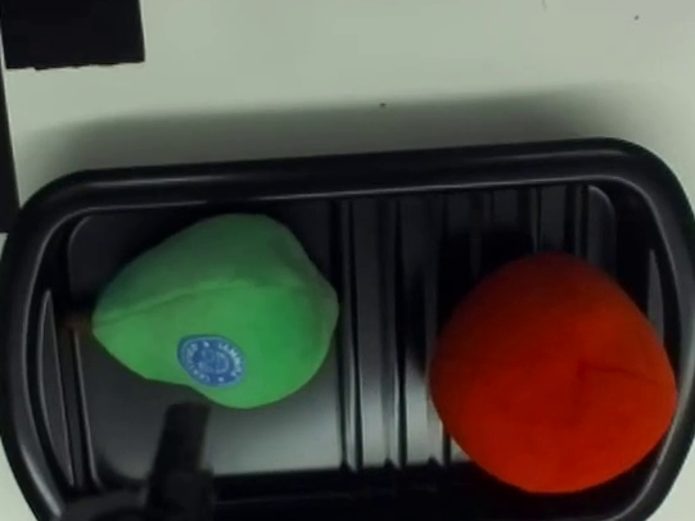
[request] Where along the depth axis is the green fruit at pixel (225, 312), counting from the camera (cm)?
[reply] 29.2 centimetres
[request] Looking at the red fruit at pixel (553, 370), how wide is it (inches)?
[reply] 3.0 inches
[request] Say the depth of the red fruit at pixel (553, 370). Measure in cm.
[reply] 30.1 centimetres
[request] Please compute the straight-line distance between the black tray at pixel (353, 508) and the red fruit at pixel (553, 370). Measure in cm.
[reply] 10.6 centimetres
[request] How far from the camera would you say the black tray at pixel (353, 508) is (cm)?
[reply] 36.8 centimetres
